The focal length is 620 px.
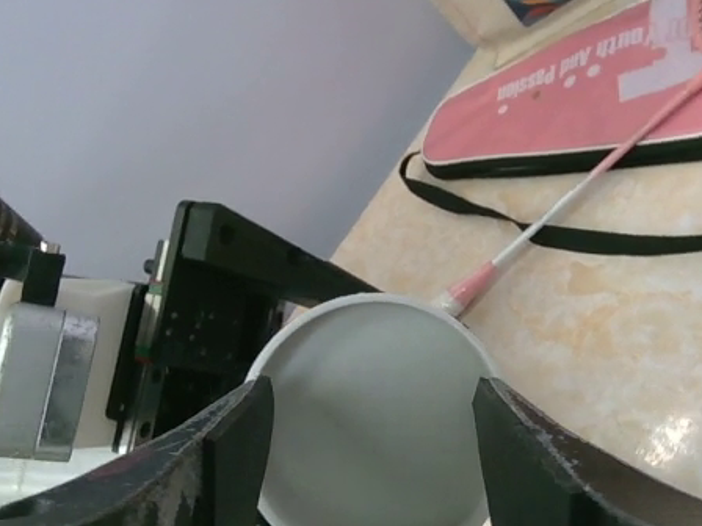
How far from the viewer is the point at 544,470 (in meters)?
0.09

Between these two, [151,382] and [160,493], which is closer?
[160,493]

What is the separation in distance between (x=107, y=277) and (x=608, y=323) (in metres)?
0.54

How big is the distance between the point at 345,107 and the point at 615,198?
0.37 m

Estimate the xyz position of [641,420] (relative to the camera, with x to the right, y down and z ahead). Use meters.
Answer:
(0.185, 0.100, 0.374)

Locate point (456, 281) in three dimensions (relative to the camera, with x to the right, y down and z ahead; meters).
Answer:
(0.098, 0.017, 0.563)

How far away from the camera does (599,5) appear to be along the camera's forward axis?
579 mm

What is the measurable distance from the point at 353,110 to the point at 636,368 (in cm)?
47.1

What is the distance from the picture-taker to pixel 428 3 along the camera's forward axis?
0.73 meters

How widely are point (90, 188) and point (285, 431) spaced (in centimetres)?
58.7

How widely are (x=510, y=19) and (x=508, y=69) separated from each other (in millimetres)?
50

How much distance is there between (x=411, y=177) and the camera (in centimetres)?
69.2

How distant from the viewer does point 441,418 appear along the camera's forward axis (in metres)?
0.15

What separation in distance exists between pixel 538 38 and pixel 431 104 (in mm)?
184

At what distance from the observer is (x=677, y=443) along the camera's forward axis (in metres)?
0.35

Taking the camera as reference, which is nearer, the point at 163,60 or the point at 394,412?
the point at 394,412

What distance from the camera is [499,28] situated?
24.91 inches

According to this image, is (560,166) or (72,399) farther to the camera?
(560,166)

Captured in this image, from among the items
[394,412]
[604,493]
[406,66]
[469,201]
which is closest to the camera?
[604,493]

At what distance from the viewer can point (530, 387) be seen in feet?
1.47

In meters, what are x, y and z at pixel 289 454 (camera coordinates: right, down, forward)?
(-0.015, 0.047, 0.149)

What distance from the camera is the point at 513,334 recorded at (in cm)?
48.4

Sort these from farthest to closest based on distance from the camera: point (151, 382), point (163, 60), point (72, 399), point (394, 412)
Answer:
point (163, 60) → point (151, 382) → point (72, 399) → point (394, 412)
